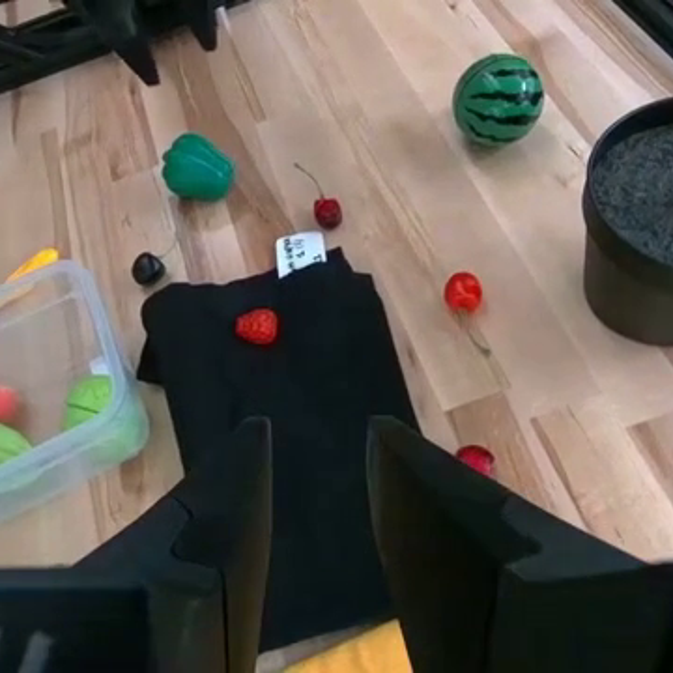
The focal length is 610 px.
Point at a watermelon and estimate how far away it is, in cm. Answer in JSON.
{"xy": [496, 98], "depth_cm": 41.4}
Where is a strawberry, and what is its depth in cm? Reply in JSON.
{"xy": [255, 326], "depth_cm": 39.9}
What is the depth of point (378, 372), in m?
0.381
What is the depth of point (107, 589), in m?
0.035
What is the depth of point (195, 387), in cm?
38.5
